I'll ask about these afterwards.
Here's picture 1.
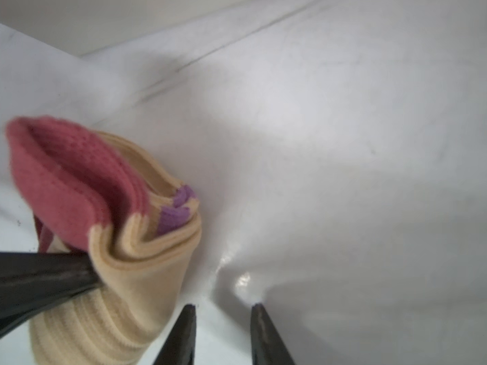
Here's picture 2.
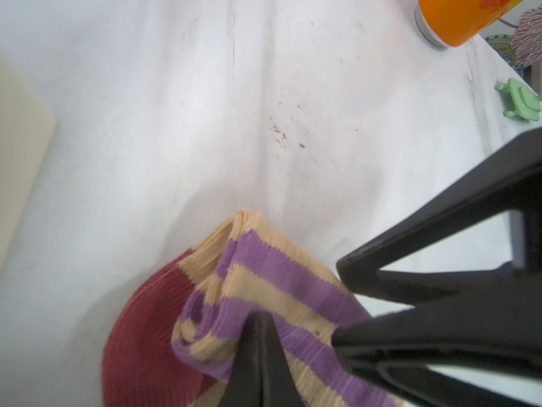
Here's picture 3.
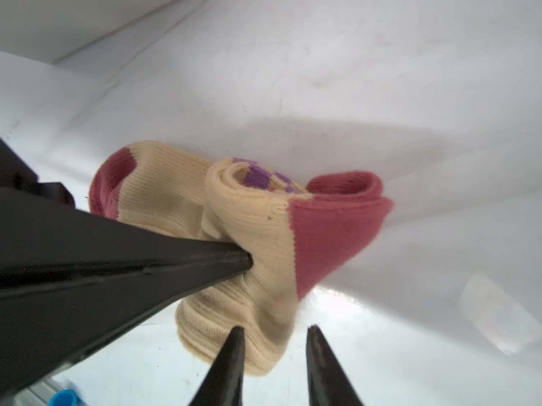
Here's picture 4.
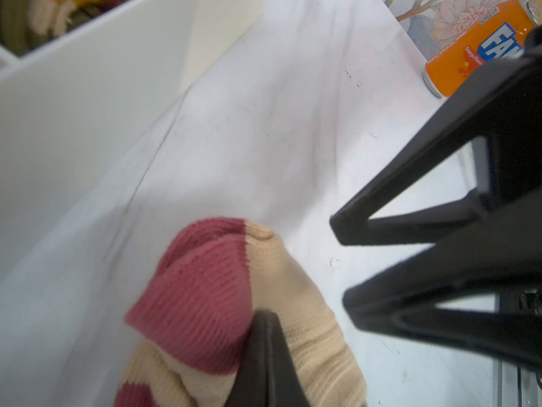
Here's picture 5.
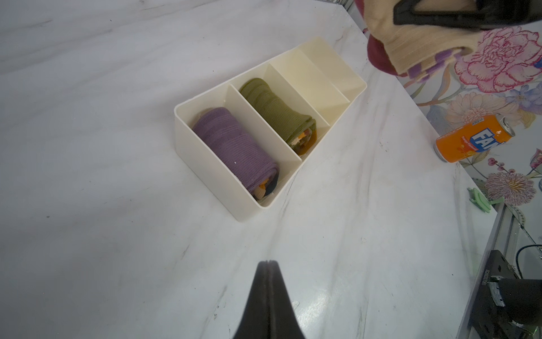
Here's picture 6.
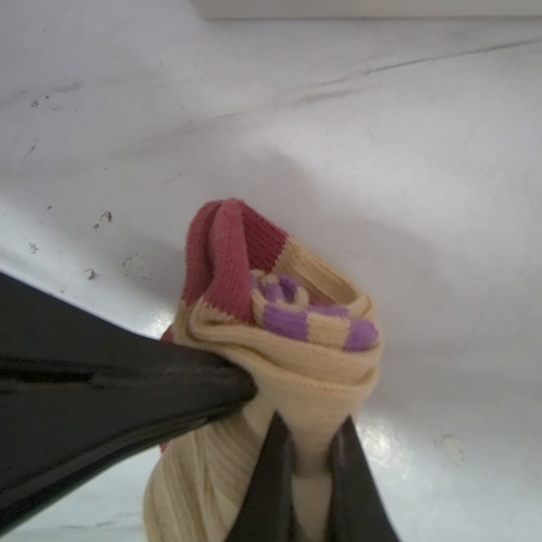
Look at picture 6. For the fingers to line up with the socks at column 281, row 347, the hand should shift 0.5 cm to the left.
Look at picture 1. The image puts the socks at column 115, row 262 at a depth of 6.3 cm.
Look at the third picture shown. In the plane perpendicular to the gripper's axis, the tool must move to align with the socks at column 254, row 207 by 0.5 cm to the left and 5.0 cm up.
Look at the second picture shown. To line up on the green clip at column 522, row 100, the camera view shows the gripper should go up.
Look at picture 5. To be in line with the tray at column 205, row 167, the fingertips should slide 6.1 cm to the left.
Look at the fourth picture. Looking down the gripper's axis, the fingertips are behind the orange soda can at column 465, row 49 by 30.6 cm.
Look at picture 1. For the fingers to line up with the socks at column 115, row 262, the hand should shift 2.8 cm to the left.
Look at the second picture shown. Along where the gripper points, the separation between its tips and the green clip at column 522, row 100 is 19.9 cm.
